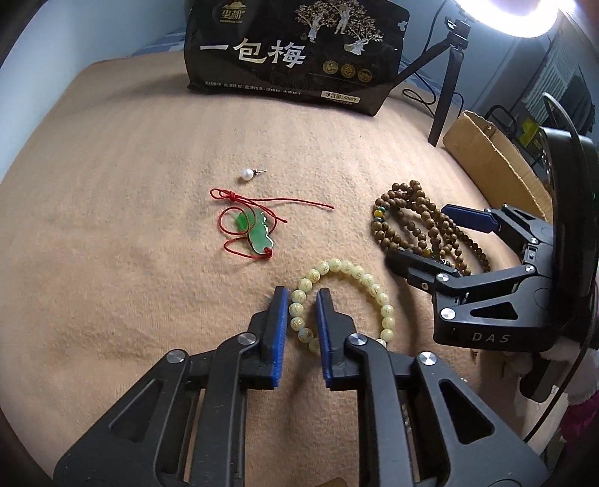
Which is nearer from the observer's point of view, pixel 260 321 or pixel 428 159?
pixel 260 321

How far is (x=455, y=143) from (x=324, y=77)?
0.643 feet

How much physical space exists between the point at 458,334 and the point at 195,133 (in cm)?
22.7

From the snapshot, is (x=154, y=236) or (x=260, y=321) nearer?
(x=260, y=321)

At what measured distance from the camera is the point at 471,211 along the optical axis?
0.16 m

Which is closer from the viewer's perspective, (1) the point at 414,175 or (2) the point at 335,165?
(2) the point at 335,165

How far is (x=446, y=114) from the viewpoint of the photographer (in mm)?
243

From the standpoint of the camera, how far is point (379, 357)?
0.07 m

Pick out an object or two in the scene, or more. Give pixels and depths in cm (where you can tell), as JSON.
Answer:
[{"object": "pearl earring", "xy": [247, 174], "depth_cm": 14.9}, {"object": "cream bead bracelet", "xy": [354, 272]}]

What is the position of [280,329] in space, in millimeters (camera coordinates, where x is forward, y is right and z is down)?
(85, -8, 36)

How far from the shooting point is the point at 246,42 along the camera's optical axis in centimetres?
16.8

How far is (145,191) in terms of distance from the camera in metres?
0.13

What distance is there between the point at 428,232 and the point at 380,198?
0.04m

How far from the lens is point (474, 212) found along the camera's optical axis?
0.16 metres

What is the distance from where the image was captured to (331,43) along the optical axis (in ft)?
0.58

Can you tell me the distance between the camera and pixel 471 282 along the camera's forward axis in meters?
0.10

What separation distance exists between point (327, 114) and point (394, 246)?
6.39 inches

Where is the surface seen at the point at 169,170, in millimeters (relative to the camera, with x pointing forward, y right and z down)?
(142, -95, -48)
